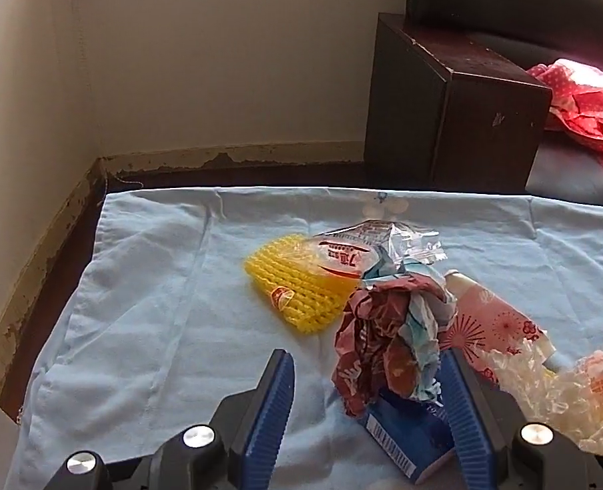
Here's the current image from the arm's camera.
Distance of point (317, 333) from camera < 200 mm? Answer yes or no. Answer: No.
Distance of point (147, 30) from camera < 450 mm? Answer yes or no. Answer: No.
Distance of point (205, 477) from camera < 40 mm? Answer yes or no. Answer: No.
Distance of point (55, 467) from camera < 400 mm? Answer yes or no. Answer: Yes.
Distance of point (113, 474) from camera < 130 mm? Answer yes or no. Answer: Yes.
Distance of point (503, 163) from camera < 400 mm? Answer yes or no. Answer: No.
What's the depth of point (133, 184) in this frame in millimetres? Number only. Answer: 1361
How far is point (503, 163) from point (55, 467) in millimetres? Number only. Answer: 694
